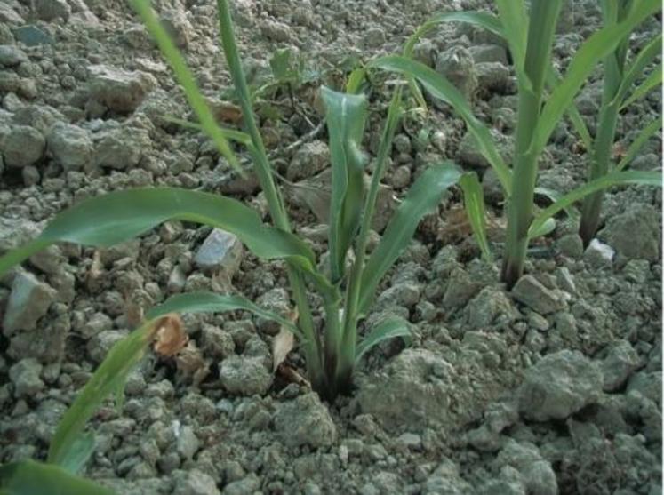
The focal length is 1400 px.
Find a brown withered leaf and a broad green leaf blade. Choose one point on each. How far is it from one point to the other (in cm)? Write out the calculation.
Brown withered leaf: pixel (283, 343), depth ≈ 101.4 cm
Broad green leaf blade: pixel (344, 171), depth ≈ 91.2 cm
Gap across the image ≈ 12.7 cm
Depth gap = 101.4 − 91.2 = 10.2 cm
Total distance = √(gap across the image² + depth gap²) = √(12.7² + 10.2²) = 16.3 cm
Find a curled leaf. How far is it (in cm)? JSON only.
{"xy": [169, 335], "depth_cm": 100.5}
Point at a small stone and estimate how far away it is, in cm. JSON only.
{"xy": [559, 387], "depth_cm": 96.2}
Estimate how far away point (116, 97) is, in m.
1.22
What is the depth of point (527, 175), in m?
1.02
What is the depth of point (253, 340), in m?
1.02
